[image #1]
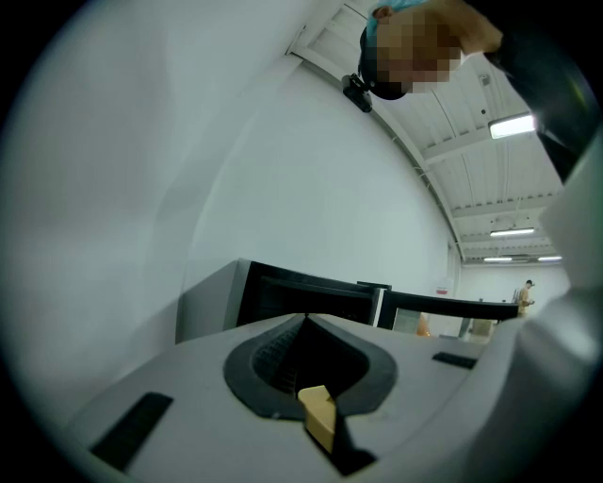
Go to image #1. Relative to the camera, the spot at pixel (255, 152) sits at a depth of 0.585 m.
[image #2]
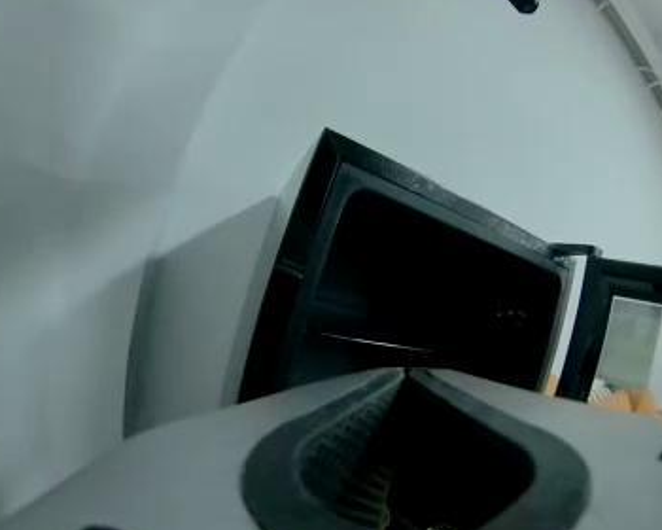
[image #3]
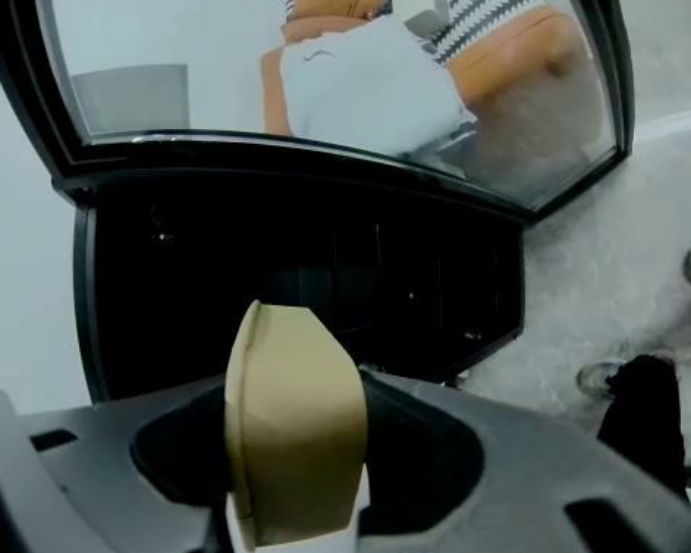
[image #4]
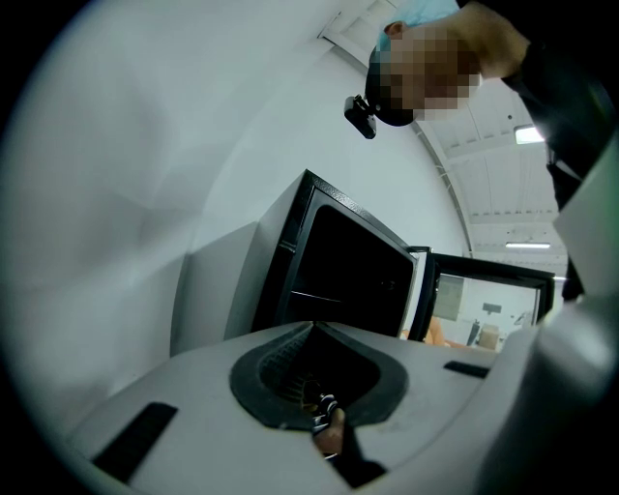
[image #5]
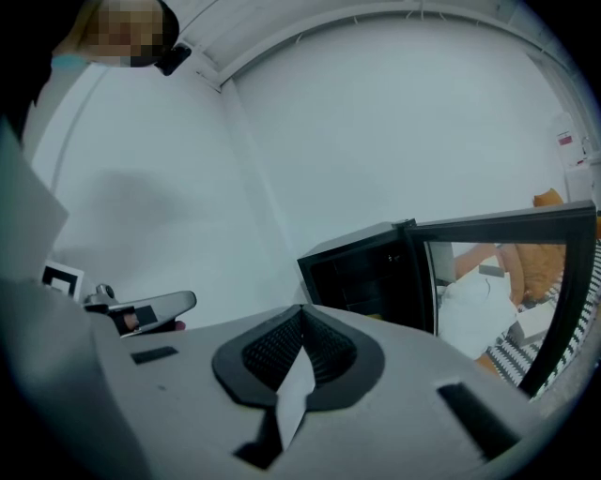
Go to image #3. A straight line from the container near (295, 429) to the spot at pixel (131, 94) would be 0.269 m long.
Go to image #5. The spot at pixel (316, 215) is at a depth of 0.785 m.
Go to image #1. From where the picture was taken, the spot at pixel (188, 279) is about 0.422 m away.
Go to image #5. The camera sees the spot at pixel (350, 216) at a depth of 0.729 m.
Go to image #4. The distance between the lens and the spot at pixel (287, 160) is 0.522 m.
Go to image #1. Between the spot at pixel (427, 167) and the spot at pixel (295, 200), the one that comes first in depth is the spot at pixel (295, 200).
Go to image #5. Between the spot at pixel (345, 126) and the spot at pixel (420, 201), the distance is 0.590 m.
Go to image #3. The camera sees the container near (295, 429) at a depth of 0.064 m.
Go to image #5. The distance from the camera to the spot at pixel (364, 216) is 0.706 m.
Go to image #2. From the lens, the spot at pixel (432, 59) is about 0.574 m away.
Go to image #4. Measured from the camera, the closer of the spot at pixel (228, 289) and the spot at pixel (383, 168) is the spot at pixel (228, 289).
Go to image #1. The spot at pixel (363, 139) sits 1.031 m from the camera.
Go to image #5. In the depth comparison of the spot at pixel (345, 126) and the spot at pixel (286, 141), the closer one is the spot at pixel (345, 126).
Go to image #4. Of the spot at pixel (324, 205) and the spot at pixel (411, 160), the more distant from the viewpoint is the spot at pixel (411, 160).
